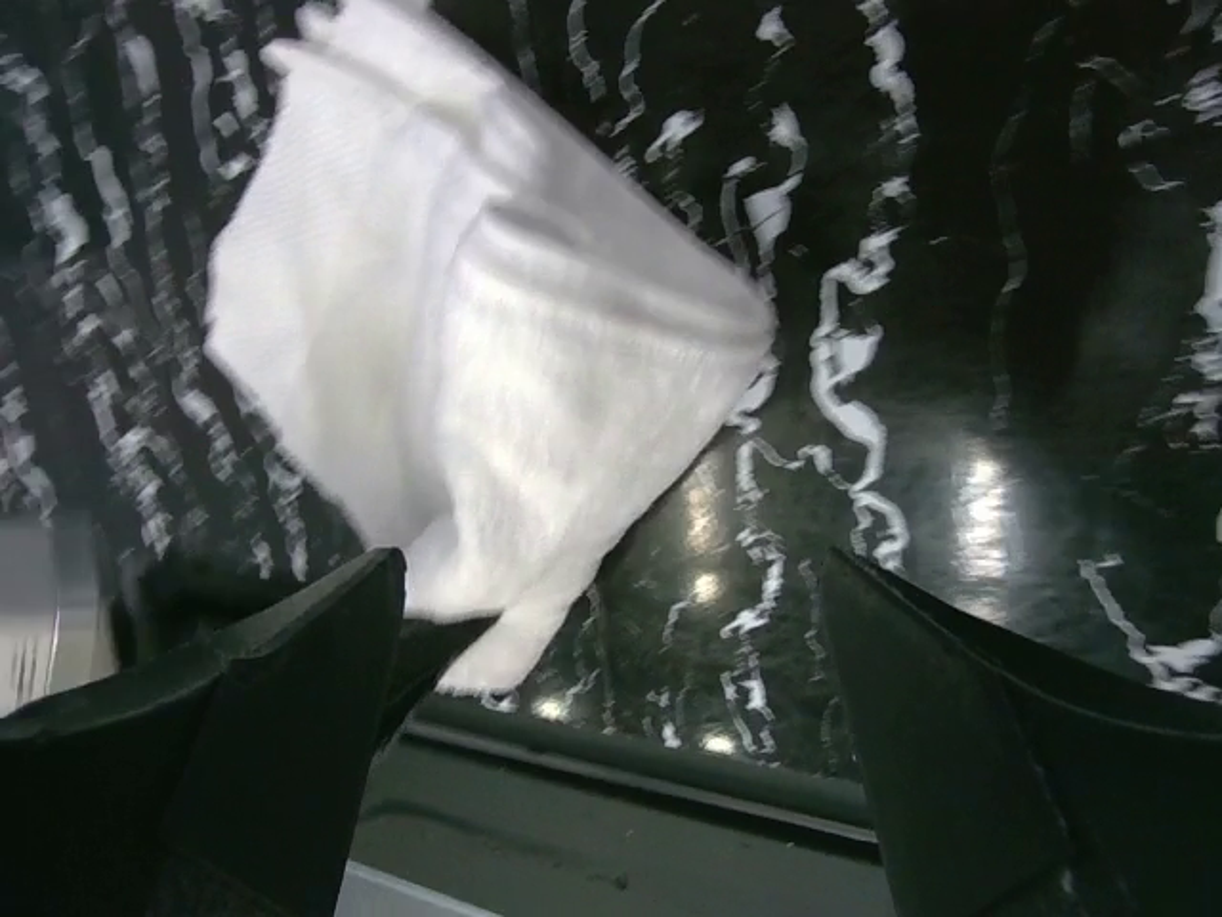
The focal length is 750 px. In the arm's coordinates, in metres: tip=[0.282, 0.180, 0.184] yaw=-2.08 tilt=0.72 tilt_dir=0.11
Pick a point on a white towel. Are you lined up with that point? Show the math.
White towel: pixel (485, 342)
Where the gripper would land if lowered vertically: (812, 399)
Offset right in the picture ≈ -0.092 m
Offset up in the picture ≈ 0.028 m
Picture right, in the arm's axes = (cos(yaw), sin(yaw)) = (cos(-2.08), sin(-2.08)) = (-0.487, -0.873)
Picture up, in the arm's axes = (-sin(yaw), cos(yaw)) = (0.873, -0.487)
Move = offset right · picture right + offset up · picture up = -0.092 · (-0.487, -0.873) + 0.028 · (0.873, -0.487) = (0.069, 0.067) m
New position = tip + move = (0.282, 0.180) + (0.069, 0.067) = (0.351, 0.247) m
Distance to move = √(0.069² + 0.067²) = 0.096 m
Lined up (within 0.02 m)? 0.096 ≥ 0.02, so no
